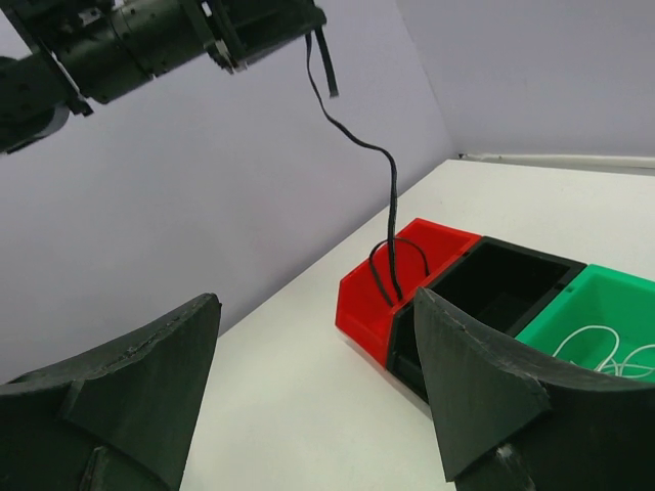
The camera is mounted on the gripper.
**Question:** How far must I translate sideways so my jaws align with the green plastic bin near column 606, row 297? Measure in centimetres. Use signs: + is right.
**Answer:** +23.7

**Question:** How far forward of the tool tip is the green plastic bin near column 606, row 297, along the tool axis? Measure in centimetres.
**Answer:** 10.1

